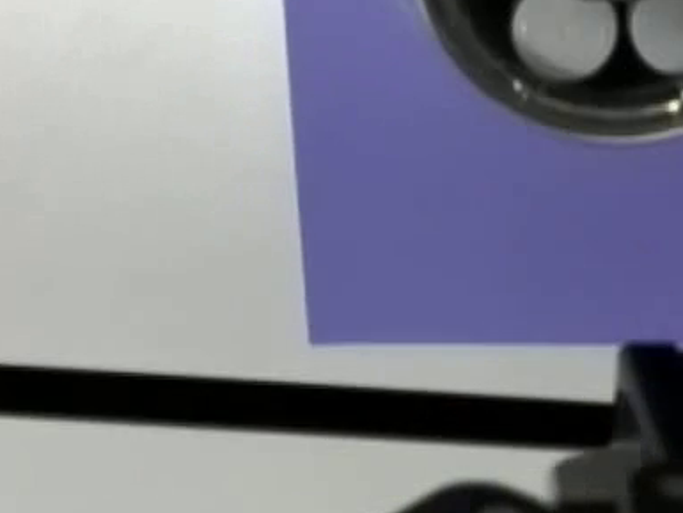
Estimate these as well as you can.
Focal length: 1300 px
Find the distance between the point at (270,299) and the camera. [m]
0.394 meters
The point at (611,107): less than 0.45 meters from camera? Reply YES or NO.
YES
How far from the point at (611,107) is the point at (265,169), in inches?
5.5 inches
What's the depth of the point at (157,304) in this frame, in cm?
39.9 centimeters
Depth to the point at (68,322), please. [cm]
40.5 centimeters
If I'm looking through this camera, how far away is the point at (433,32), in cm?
25.4 centimeters
